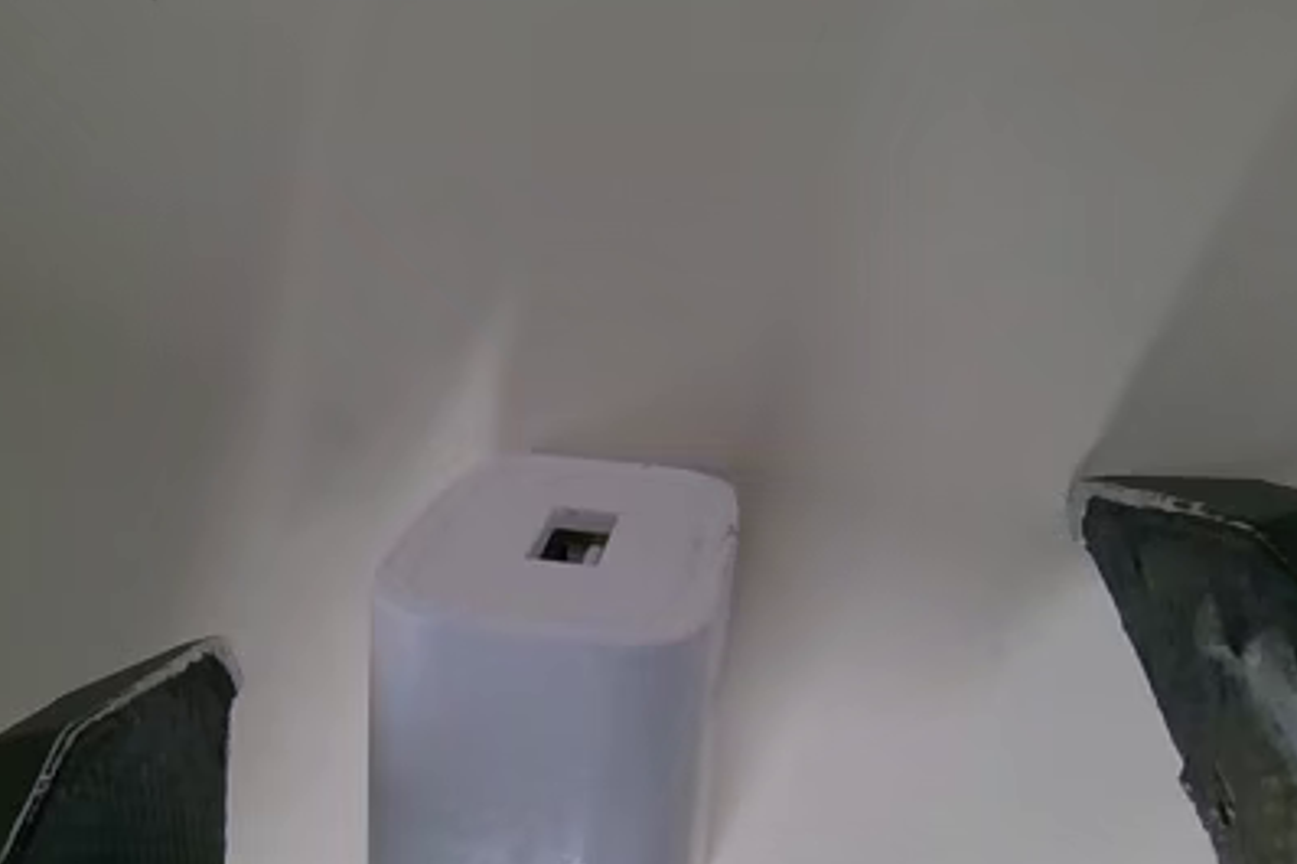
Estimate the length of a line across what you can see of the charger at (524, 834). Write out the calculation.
True size ~ 2.4 cm
Edge pixels: (369, 818), (700, 853)
Apparent size = sqrt((700 - 369)**2 + (853 - 818)**2) = 333 px
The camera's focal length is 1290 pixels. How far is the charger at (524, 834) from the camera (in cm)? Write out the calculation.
Depth = focal length * true size / apparent size = 1290 * 2.4 / 333 = 9.3 cm
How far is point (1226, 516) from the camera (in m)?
0.080
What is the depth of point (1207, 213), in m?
0.094
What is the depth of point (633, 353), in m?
0.107
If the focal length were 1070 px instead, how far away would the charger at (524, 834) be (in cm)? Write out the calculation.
Depth = focal length * true size / apparent size = 1070 * 2.4 / 333 = 7.7 cm
